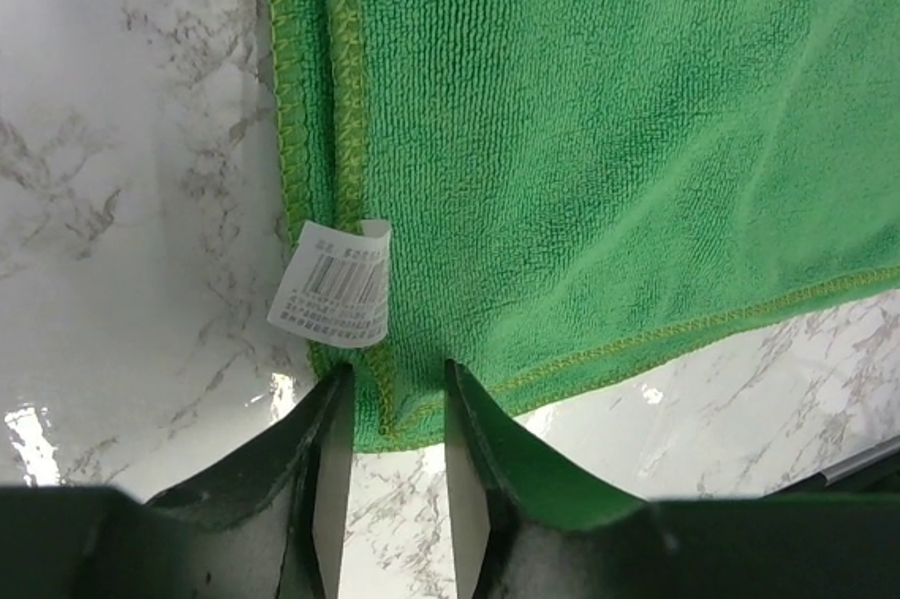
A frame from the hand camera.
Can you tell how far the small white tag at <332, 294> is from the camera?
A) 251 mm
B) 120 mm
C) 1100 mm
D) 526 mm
B
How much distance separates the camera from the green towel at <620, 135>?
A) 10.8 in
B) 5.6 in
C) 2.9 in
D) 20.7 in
B
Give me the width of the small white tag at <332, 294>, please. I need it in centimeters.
2.1 cm
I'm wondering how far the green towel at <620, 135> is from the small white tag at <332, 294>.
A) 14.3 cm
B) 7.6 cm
B
